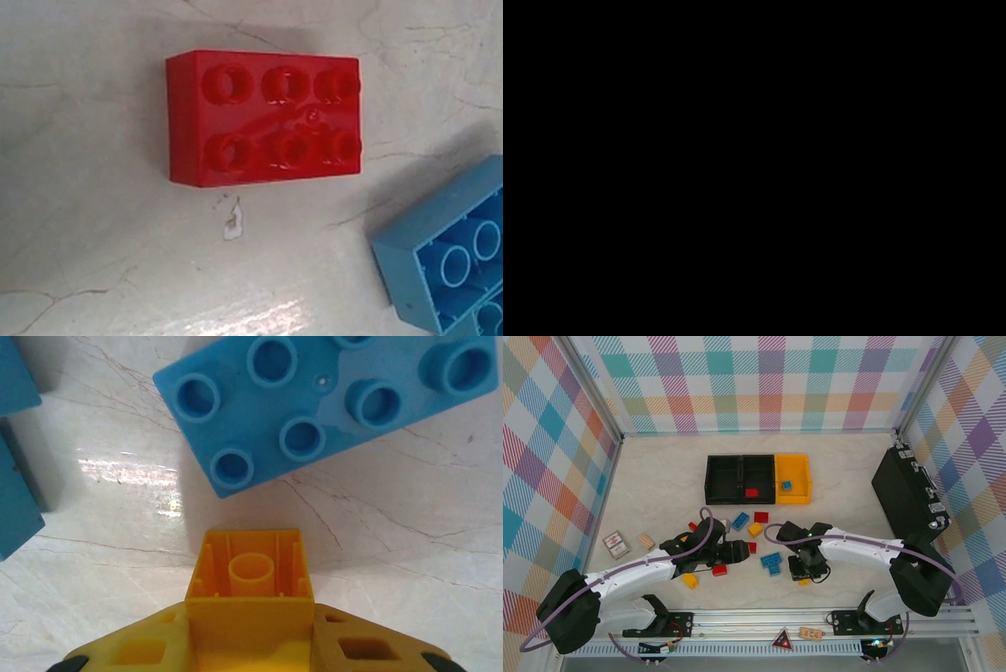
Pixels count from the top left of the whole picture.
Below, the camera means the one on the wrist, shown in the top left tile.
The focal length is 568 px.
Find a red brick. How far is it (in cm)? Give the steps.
Pixel: (264, 117)
Edge pixels: (169, 118), (359, 118)
Span in pixels = 359 - 169 = 190 px
Real span ≈ 5.0 cm
Depth = focal length · real span / span in pixels = 568 · 5.0 / 190 = 14.9 cm
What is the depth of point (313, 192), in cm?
17.1
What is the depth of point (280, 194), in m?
0.164
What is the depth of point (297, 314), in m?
0.170
